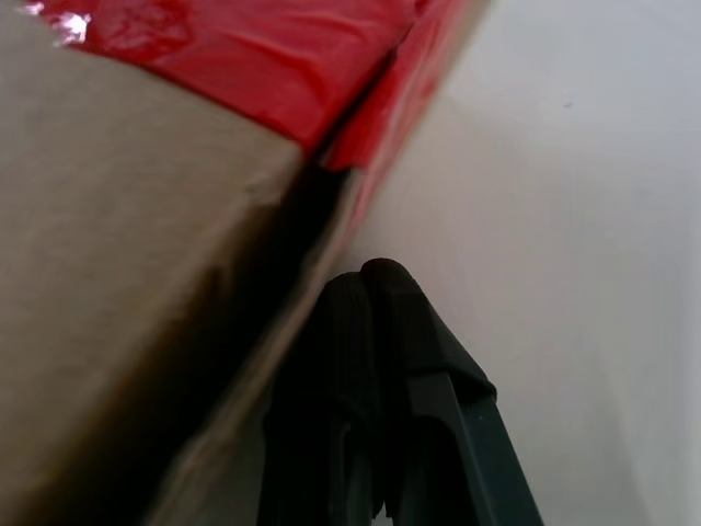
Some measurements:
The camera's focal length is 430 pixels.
Looking through the camera, the spot at 412,301 is about 7.2 cm away.
The camera's distance to the spot at 91,395 comes out to 7.5 cm.
The camera's distance to the spot at 88,378 comes out to 7.6 cm.
